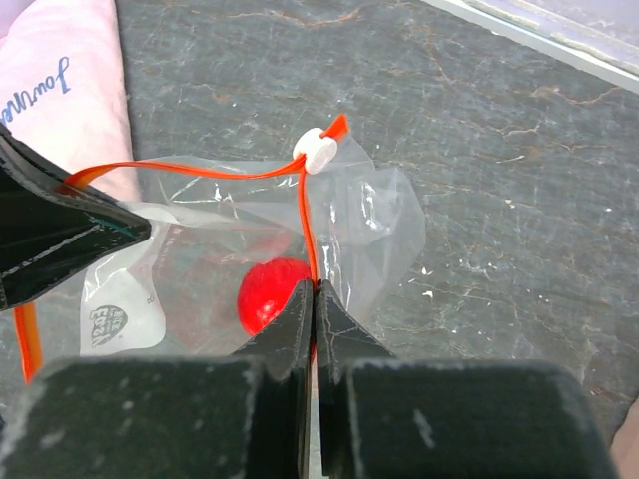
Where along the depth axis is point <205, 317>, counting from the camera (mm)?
422 mm from the camera.
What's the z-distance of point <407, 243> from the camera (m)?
It's 0.433 m away.
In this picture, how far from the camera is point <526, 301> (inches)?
The camera is 16.2 in from point <526, 301>.
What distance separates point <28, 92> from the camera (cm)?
47.5 cm.
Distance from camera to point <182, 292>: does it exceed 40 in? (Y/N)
N
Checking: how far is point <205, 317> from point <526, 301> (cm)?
Just about 34.4 cm.
